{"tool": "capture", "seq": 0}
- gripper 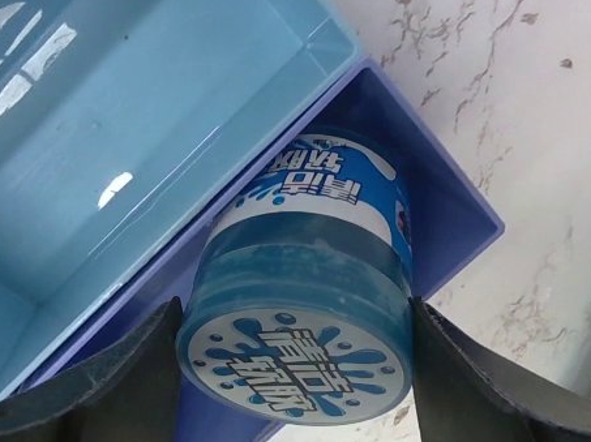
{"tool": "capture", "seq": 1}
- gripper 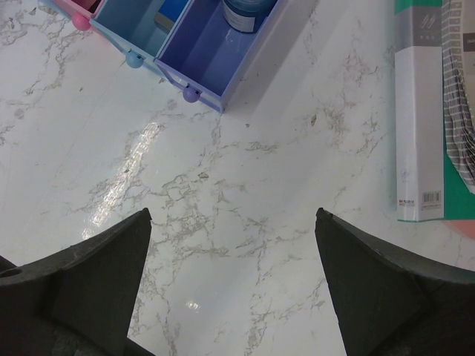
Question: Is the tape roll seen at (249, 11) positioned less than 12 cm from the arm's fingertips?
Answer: no

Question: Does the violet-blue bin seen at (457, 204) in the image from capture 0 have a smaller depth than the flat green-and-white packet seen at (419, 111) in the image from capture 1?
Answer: yes

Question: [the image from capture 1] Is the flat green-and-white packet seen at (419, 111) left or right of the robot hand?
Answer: right

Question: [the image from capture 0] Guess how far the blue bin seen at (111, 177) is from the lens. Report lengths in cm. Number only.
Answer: 20.4

